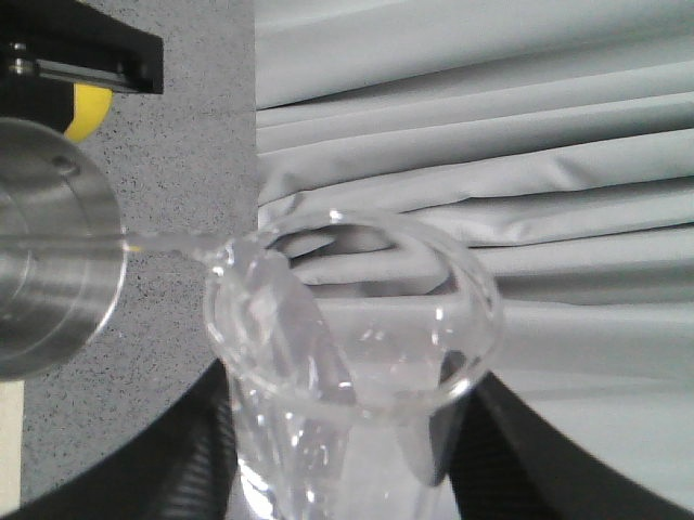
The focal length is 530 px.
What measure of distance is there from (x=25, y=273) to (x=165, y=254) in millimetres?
369

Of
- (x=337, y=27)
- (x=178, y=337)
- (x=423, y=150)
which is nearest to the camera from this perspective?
(x=178, y=337)

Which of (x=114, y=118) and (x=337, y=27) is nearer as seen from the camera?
(x=114, y=118)

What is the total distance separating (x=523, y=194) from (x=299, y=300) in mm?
489

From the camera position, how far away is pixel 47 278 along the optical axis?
0.110 meters

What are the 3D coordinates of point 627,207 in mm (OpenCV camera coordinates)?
(268, -40, 519)

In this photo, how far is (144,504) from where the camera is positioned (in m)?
0.064

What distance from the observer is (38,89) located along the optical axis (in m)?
0.118

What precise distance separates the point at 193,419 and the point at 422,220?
1.620 ft

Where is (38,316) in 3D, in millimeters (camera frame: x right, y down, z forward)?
(-62, 14, 107)

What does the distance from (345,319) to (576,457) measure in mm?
54

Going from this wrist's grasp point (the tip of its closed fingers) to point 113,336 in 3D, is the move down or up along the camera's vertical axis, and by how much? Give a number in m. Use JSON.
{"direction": "down", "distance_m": 0.034}

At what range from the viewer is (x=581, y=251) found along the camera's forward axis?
51.9 cm

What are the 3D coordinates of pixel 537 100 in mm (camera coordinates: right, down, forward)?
(191, -153, 548)

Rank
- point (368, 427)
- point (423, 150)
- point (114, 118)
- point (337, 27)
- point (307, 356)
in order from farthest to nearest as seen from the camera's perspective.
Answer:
point (337, 27)
point (423, 150)
point (114, 118)
point (307, 356)
point (368, 427)

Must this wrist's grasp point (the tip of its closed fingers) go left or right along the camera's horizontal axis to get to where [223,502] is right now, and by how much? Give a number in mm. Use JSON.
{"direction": "left", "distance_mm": 24}

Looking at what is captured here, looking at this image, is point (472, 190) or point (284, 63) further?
point (284, 63)

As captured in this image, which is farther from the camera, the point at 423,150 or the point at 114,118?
the point at 423,150

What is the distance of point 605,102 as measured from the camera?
53.1 centimetres

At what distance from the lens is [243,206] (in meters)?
0.609

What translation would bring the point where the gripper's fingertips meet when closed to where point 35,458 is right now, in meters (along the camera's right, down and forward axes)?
(-0.197, 0.099, 0.215)

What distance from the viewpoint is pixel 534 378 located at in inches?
22.75

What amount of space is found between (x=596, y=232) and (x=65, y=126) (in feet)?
1.645

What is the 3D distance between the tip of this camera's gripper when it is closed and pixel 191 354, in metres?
0.415

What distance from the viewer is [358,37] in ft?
2.028

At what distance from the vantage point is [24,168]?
0.333 ft
